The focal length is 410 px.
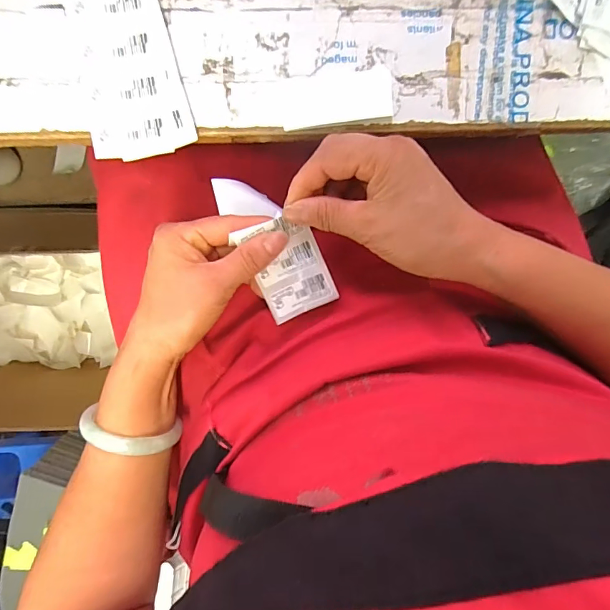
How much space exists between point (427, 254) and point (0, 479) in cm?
116.7

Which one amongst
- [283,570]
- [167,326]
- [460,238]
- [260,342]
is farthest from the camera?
[260,342]

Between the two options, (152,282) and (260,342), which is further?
(260,342)

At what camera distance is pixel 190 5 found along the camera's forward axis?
26.9cm

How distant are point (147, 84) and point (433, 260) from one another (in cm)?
21.8

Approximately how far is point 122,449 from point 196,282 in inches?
4.93

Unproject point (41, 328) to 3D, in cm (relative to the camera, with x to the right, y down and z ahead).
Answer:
(-61.4, 5.4, 94.4)

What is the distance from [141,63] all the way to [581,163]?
0.746 meters

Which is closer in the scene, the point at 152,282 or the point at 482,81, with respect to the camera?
the point at 152,282

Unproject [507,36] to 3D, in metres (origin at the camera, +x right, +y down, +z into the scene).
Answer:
(0.145, -0.192, 0.290)

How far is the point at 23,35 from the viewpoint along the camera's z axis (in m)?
0.260

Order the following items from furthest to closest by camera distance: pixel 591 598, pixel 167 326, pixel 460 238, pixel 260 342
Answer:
pixel 260 342, pixel 167 326, pixel 460 238, pixel 591 598

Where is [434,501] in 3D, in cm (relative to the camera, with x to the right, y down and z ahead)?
(5.4, 8.2, 16.9)

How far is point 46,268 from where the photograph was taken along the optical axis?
953 millimetres

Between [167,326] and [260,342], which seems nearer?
[167,326]

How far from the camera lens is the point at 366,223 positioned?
249 millimetres

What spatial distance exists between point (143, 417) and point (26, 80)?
0.775ft

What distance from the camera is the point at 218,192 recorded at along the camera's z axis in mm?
301

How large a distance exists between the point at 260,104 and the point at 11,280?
91.3 centimetres

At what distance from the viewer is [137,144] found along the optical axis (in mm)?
274

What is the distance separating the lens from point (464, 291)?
29.3 cm

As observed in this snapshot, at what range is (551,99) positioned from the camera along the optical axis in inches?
11.82

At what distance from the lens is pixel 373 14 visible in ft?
0.924
